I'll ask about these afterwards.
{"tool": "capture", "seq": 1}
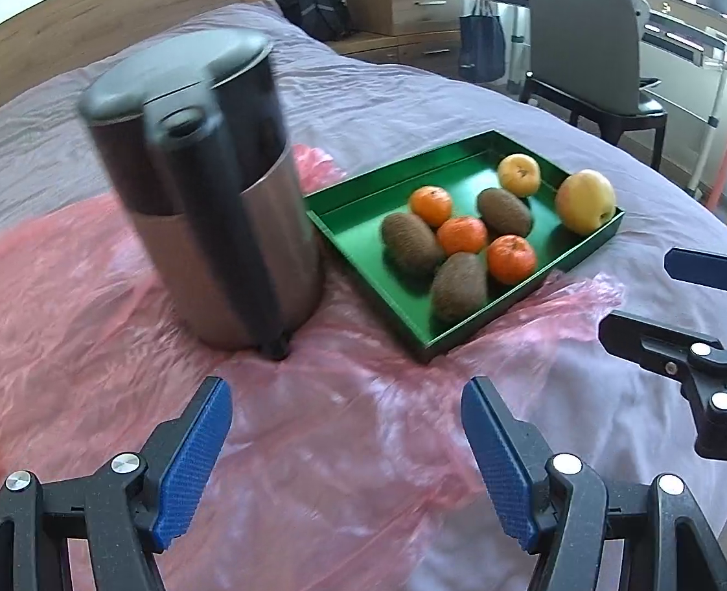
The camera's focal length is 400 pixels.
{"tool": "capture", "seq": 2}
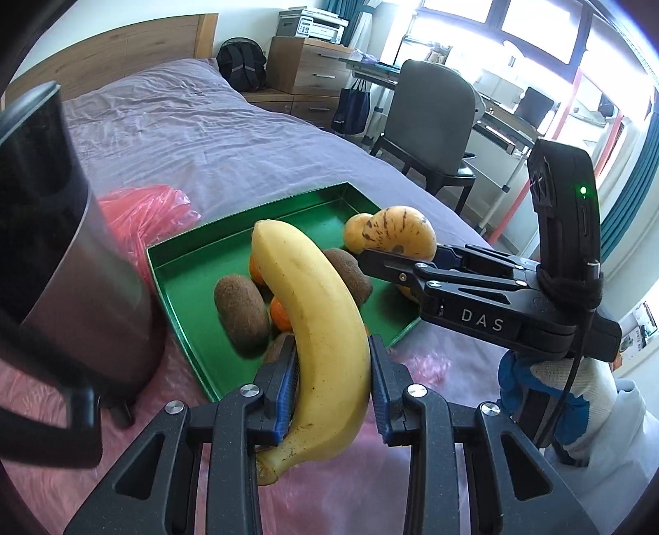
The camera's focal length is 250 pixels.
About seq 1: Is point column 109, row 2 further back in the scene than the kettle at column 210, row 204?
yes
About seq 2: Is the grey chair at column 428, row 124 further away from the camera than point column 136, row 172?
yes
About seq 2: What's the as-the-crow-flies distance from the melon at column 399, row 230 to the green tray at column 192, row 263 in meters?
Close to 0.221 metres.
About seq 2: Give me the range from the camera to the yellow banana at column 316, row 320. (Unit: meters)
0.101 metres.
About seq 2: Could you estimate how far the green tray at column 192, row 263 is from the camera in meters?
Maybe 0.254 metres.
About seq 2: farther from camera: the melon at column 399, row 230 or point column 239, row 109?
I think point column 239, row 109.
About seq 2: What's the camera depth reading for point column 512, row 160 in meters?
About 1.075 metres from the camera.
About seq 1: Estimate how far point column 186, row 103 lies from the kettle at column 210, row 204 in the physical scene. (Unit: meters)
Roughly 0.046 metres in a straight line.
